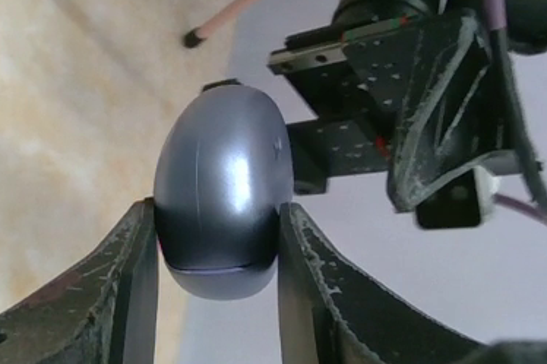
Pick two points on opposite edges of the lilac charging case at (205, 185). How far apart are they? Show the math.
Actual size ≈ 2.9 cm
Edges: (155, 172), (281, 205)
Size in pixels = √((281 − 155)² + (205 − 172)²) = 130 px
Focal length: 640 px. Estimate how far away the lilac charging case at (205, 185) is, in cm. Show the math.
Depth = focal length × actual size ÷ size in pixels = 640 × 2.9 ÷ 130 = 14.3 cm
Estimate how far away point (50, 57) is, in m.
0.52
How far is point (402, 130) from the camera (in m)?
0.23
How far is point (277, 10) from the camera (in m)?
0.89
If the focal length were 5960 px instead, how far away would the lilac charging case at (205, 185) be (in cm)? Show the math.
Depth = focal length × actual size ÷ size in pixels = 5960 × 2.9 ÷ 130 = 133.0 cm
